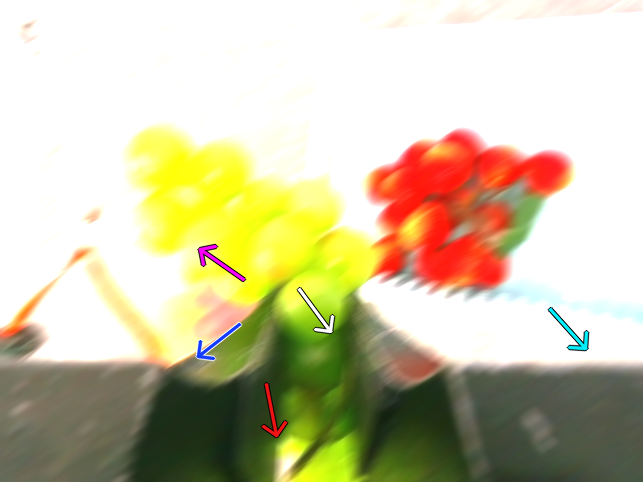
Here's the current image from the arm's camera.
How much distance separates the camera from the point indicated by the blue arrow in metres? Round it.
0.08 m

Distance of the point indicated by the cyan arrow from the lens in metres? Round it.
0.33 m

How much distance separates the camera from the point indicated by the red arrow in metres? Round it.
0.10 m

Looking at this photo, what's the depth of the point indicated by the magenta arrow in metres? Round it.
0.10 m

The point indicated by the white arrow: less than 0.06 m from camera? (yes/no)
no

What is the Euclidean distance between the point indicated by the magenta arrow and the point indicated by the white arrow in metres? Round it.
0.04 m

